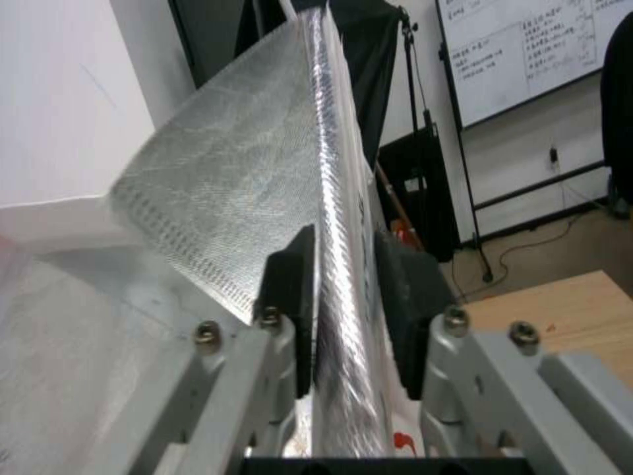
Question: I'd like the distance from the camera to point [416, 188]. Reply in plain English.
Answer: Relative to the camera, point [416, 188] sits at a depth of 260.5 centimeters.

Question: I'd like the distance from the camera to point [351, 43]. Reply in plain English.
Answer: Relative to the camera, point [351, 43] sits at a depth of 118.0 centimeters.

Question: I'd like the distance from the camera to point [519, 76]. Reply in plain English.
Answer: Relative to the camera, point [519, 76] sits at a depth of 205.9 centimeters.

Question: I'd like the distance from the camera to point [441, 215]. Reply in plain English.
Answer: Relative to the camera, point [441, 215] sits at a depth of 259.0 centimeters.

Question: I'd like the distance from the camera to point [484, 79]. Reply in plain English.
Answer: Relative to the camera, point [484, 79] sits at a depth of 210.7 centimeters.

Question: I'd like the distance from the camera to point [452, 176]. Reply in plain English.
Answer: Relative to the camera, point [452, 176] sits at a depth of 250.1 centimeters.

